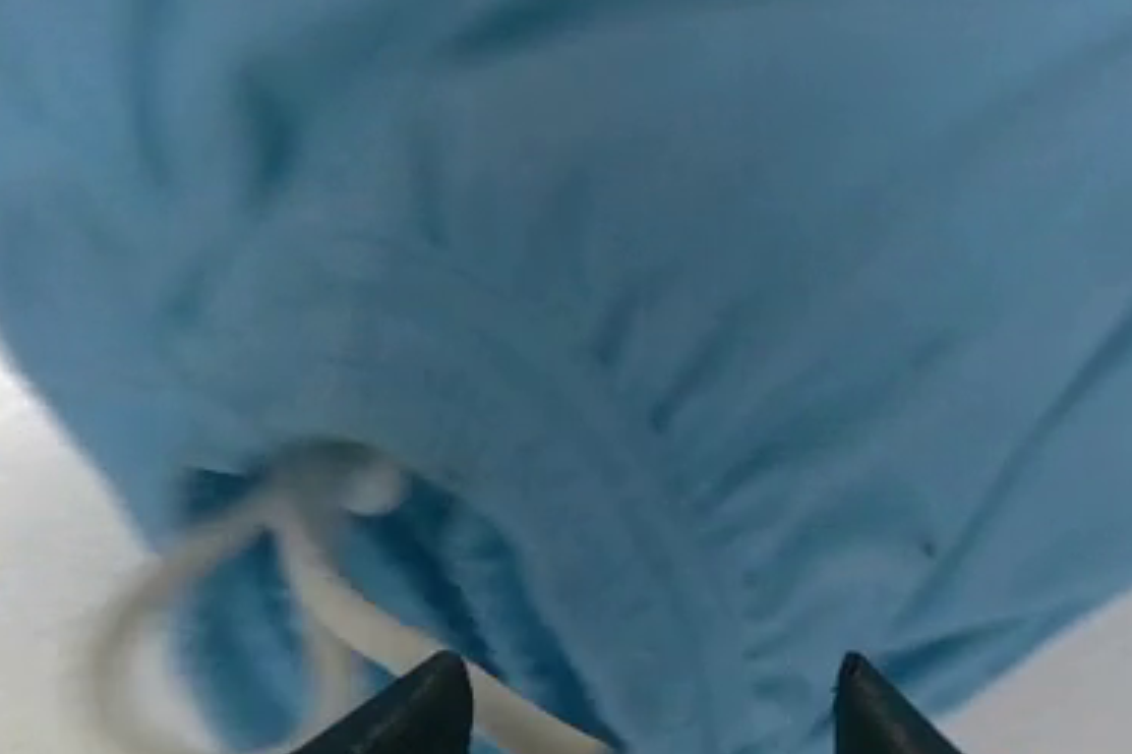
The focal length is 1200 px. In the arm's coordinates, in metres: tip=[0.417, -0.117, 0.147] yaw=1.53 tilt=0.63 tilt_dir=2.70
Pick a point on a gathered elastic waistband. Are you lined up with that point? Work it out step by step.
Gathered elastic waistband: at (602, 529)
Going straight down, the gripper lands at: (523, 465)
Error right in the image ≈ 0.017 m
Error up in the image ≈ -0.015 m
Image right, in the arm's axes = (cos(yaw), sin(yaw)) = (cos(1.53), sin(1.53)) = (0.041, 0.999)
Image up, in the arm's axes = (-sin(yaw), cos(yaw)) = (-0.999, 0.041)
Move = error right × image right + error up × image up = 0.017 × (0.041, 0.999) + (-0.015) × (-0.999, 0.041) = (0.016, 0.016) m
New position = tip + move = (0.417, -0.117) + (0.016, 0.016) = (0.433, -0.101) m
Distance to move = √(0.016² + 0.016²) = 0.023 m
Lined up (within 0.02 m)? 0.023 ≥ 0.02, so no
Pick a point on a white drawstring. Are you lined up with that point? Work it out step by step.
White drawstring: at (297, 575)
Going straight down, the gripper lands at: (523, 465)
Error right in the image ≈ -0.046 m
Error up in the image ≈ -0.021 m
Image right, in the arm's axes = (cos(yaw), sin(yaw)) = (cos(1.53), sin(1.53)) = (0.041, 0.999)
Image up, in the arm's axes = (-sin(yaw), cos(yaw)) = (-0.999, 0.041)
Move = error right × image right + error up × image up = -0.046 × (0.041, 0.999) + (-0.021) × (-0.999, 0.041) = (0.019, -0.047) m
New position = tip + move = (0.417, -0.117) + (0.019, -0.047) = (0.436, -0.164) m
Distance to move = √(0.019² + (-0.047)²) = 0.051 m
Lined up (within 0.02 m)? 0.051 ≥ 0.02, so no
